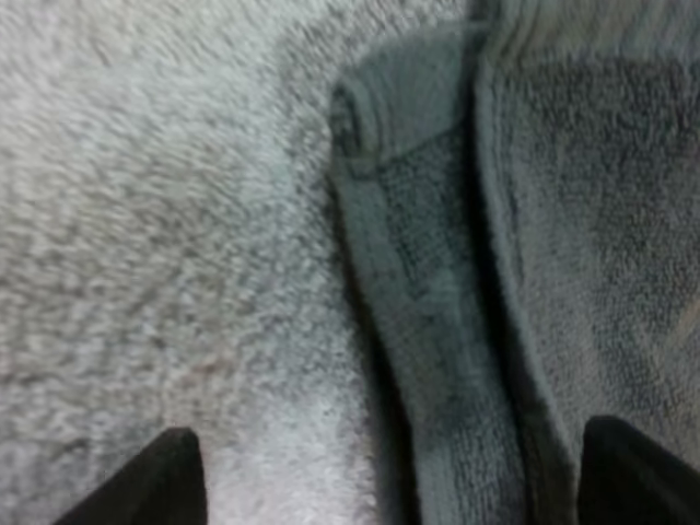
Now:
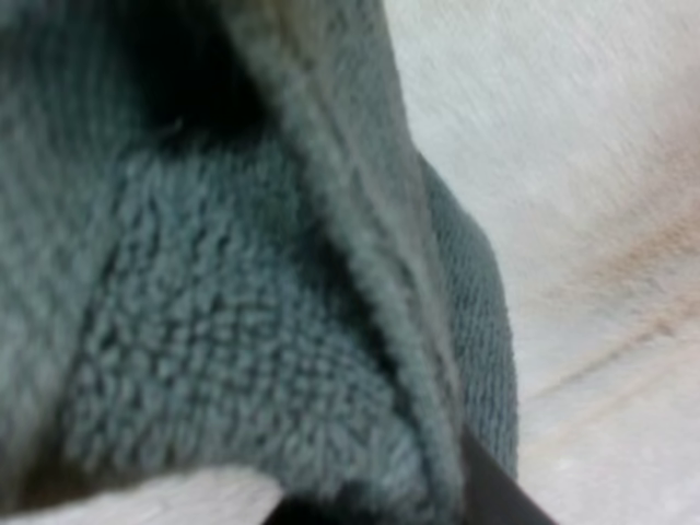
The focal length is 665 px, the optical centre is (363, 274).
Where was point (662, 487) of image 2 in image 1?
out of view
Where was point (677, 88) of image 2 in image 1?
out of view
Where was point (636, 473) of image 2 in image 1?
out of view
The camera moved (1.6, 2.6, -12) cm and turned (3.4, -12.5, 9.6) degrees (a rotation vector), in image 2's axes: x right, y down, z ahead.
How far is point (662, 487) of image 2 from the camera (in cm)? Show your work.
Match in image 1: out of view, so can't triangulate
Depth by eye ~ 35.8 cm
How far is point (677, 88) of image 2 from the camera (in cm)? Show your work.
Match in image 1: out of view, so can't triangulate
Depth by eye ~ 33.6 cm
